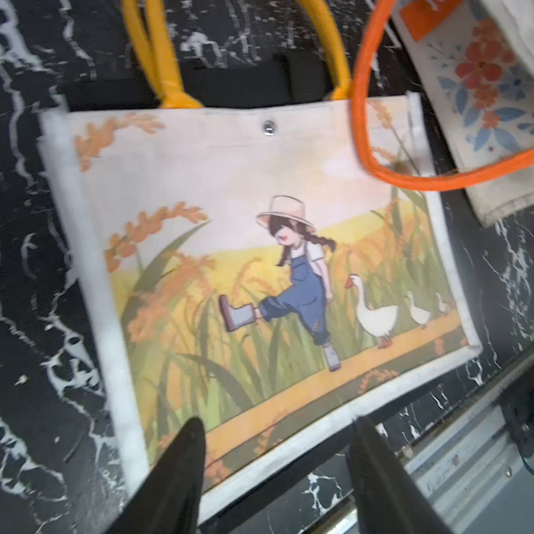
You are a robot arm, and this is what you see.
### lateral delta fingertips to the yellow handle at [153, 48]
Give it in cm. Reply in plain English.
The sideways correction needed to align the end effector with the yellow handle at [153, 48] is 8.5 centimetres left.

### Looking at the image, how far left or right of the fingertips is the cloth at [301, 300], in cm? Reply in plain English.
The off-center distance of the cloth at [301, 300] from the gripper centerline is 1.7 centimetres right.

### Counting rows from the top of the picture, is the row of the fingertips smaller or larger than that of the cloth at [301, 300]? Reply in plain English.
The row number is larger for the fingertips.

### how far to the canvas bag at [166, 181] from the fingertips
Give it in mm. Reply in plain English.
The Euclidean distance from the gripper fingertips to the canvas bag at [166, 181] is 173 millimetres.

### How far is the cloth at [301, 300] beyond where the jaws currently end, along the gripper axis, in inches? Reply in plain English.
Looking down the gripper's axis, the fingertips are behind the cloth at [301, 300] by 6.0 inches.

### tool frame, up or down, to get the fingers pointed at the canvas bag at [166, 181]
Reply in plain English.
For pointing at the canvas bag at [166, 181], the required vertical shift in the gripper's own frame is up.

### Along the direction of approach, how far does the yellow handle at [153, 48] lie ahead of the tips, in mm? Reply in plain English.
Moving straight along its axis, the tool tip reaches the level of the yellow handle at [153, 48] after 190 millimetres.

